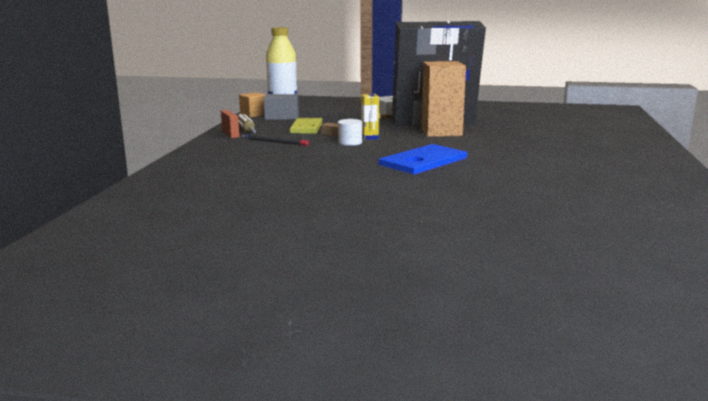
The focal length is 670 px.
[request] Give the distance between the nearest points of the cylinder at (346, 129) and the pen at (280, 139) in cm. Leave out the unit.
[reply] 4.7
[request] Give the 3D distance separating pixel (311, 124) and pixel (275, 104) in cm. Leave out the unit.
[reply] 10.2
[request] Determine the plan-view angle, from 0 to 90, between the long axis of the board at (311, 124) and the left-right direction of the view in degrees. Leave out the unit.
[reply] 86
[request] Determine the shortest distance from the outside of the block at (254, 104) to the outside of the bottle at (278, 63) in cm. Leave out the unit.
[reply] 2.5
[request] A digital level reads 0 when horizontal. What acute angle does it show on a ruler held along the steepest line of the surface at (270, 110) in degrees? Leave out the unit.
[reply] 90
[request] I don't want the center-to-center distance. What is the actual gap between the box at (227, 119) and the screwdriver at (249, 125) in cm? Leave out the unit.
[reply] 1.5
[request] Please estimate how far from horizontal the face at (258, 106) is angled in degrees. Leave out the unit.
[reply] 90
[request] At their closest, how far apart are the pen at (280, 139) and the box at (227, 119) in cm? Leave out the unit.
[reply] 1.1
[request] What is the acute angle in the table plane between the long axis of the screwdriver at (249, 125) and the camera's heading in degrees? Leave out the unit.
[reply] 21
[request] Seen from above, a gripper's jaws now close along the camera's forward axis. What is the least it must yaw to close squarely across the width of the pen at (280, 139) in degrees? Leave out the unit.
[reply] 25
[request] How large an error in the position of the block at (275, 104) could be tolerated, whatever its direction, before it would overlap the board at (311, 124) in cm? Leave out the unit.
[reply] 2.5
